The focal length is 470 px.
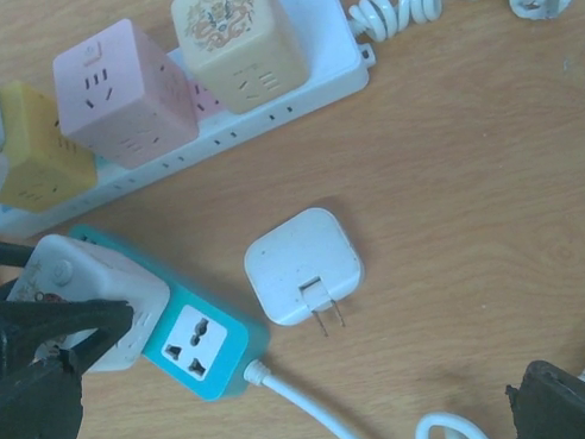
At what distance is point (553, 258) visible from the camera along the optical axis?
25.1 cm

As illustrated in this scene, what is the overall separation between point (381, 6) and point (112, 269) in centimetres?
22.0

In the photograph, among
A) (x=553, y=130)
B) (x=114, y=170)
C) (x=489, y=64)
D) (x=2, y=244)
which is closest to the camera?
(x=2, y=244)

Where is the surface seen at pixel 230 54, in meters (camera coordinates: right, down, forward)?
(-0.033, -0.087, 0.245)

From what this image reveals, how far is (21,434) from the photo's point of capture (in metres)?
0.08

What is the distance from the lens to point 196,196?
0.33 metres

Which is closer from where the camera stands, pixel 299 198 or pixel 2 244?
pixel 2 244

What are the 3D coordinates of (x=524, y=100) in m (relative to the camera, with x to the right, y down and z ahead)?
(0.138, -0.071, 0.275)

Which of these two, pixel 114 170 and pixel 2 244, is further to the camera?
pixel 114 170

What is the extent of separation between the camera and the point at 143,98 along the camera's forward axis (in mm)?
258

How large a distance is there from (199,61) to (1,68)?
0.997 feet

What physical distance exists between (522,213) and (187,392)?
0.761ft

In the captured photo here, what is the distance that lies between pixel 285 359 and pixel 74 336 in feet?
0.40

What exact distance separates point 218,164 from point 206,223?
0.04 metres

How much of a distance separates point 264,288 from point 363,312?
61 mm

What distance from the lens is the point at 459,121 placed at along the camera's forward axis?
28.5cm

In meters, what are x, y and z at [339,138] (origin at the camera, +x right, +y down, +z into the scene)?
(0.031, -0.053, 0.309)

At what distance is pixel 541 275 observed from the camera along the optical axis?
0.25 meters

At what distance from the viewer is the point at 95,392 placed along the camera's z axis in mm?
324

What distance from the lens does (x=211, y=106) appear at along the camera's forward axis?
0.31 meters

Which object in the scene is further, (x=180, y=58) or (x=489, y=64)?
(x=180, y=58)

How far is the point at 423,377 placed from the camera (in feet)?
0.84

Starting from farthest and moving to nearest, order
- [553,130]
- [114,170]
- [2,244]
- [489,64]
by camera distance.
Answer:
[114,170] > [489,64] > [553,130] > [2,244]
